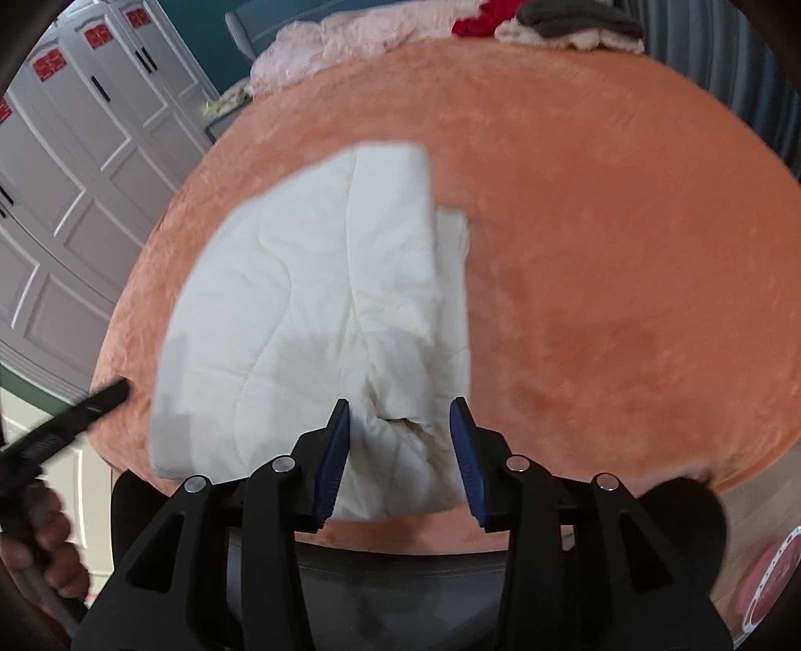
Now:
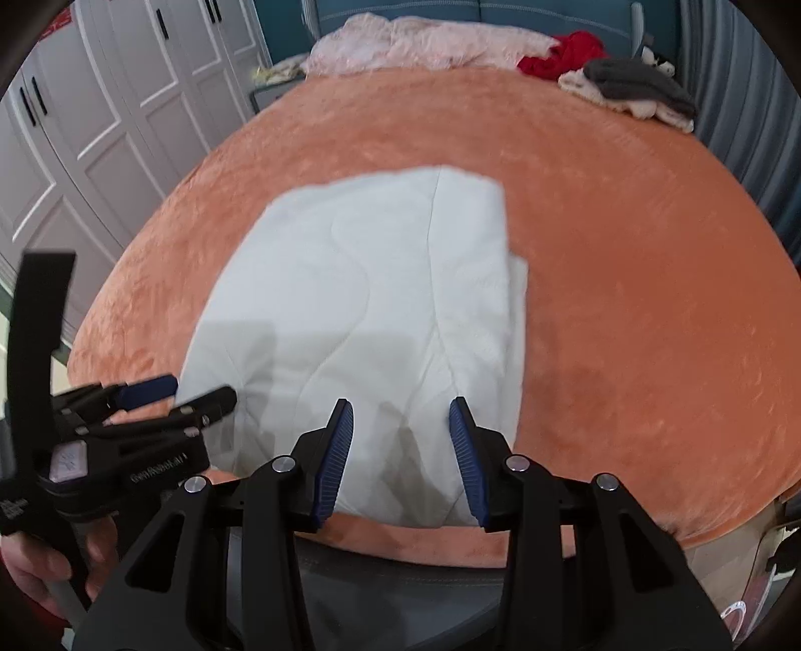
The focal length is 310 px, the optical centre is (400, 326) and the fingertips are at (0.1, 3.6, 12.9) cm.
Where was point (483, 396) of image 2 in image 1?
[403, 369]
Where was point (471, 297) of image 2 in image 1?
[388, 267]
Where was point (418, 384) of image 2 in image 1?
[339, 368]
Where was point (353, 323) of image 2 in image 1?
[276, 321]
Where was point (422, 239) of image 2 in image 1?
[339, 221]
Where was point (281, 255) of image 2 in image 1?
[215, 270]
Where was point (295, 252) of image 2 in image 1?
[225, 263]
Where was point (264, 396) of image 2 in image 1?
[208, 405]
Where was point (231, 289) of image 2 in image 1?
[179, 314]
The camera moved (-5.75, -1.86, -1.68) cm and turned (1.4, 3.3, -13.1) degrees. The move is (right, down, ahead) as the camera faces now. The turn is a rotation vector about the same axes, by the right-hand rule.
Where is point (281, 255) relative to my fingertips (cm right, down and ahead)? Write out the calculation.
In image 1: (215, 270)
Lens distortion: too large to triangulate
Depth by eye ≈ 22.9 cm
Right of the camera ≈ -9.4 cm
Down from the camera ≈ -5.6 cm
From the fingertips = (right, down, depth) − fingertips = (-9.4, -5.6, 22.9) − (0.1, 3.6, 12.9) = (-9.5, -9.2, 10.0) cm
Would the fingertips close on that exact spot? no
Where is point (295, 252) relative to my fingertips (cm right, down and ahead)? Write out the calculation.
In image 1: (225, 263)
Lens distortion: too large to triangulate
Depth by eye ≈ 22.8 cm
Right of the camera ≈ -8.2 cm
Down from the camera ≈ -5.8 cm
From the fingertips = (right, down, depth) − fingertips = (-8.2, -5.8, 22.8) − (0.1, 3.6, 12.9) = (-8.3, -9.4, 9.9) cm
Would the fingertips close on that exact spot? no
